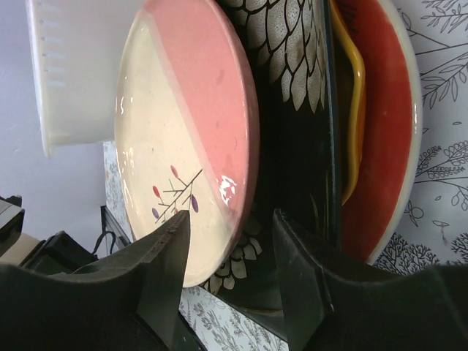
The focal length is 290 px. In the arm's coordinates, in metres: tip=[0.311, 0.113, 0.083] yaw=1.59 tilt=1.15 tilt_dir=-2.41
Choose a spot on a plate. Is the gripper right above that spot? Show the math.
Plate: pixel (187, 129)
Going straight down, the gripper lands at: (234, 215)
Gap right in the image ≈ -0.057 m
Gap up in the image ≈ 0.047 m
Image right, in the arm's axes = (cos(yaw), sin(yaw)) = (cos(1.59), sin(1.59)) = (-0.019, 1.000)
Image up, in the arm's axes = (-sin(yaw), cos(yaw)) = (-1.000, -0.019)
Move = gap right × image right + gap up × image up = -0.057 × (-0.019, 1.000) + 0.047 × (-1.000, -0.019) = (-0.046, -0.058) m
New position = tip + move = (0.311, 0.113) + (-0.046, -0.058) = (0.265, 0.055) m
Length of the move = √((-0.046)² + (-0.058)²) = 0.074 m
Lined up (within 0.02 m)? 0.074 ≥ 0.02, so no
